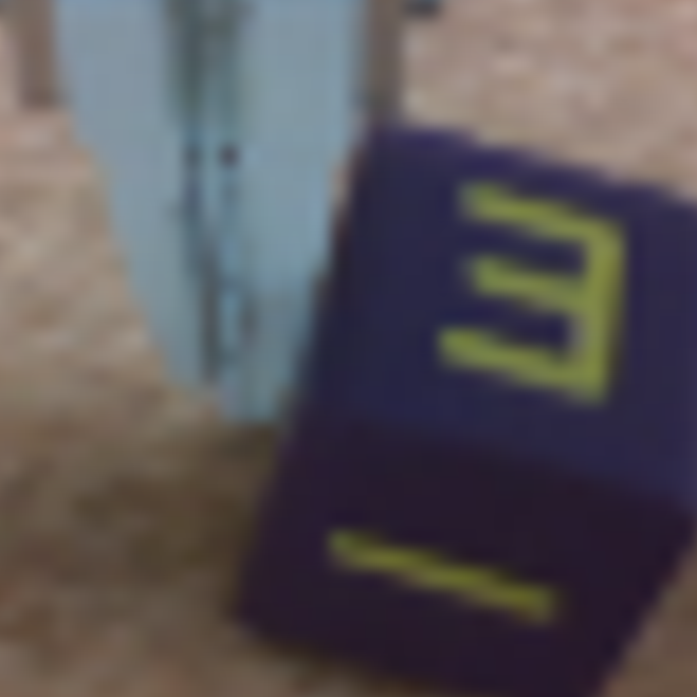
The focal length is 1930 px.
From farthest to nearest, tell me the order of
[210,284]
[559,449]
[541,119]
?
[541,119]
[210,284]
[559,449]

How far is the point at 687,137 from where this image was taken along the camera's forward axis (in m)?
0.232

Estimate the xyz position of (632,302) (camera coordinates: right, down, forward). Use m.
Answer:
(0.023, -0.004, 0.159)

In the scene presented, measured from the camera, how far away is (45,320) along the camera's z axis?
0.207 meters

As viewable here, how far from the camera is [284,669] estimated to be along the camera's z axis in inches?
7.04

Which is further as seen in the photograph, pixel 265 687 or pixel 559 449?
pixel 265 687

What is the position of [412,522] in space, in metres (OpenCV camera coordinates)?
(0.005, 0.014, 0.156)

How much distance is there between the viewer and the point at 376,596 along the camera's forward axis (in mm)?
166

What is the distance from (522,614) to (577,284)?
28mm

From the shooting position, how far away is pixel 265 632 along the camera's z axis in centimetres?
17.7

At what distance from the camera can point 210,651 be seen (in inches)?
7.07

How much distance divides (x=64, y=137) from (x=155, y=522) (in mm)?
58

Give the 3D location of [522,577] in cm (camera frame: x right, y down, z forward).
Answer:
(1.4, 1.9, 15.9)

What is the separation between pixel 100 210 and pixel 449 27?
54mm

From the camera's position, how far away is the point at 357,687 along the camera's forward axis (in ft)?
0.583

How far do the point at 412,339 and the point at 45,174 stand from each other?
0.240 feet

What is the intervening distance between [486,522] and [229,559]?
0.128 ft

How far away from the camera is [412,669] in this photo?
0.174m

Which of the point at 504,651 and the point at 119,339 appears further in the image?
the point at 119,339

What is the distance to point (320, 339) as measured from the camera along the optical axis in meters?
0.168

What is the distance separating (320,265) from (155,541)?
0.035 meters

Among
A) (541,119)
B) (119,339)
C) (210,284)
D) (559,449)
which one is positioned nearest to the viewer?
(559,449)

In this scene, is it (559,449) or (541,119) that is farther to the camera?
(541,119)
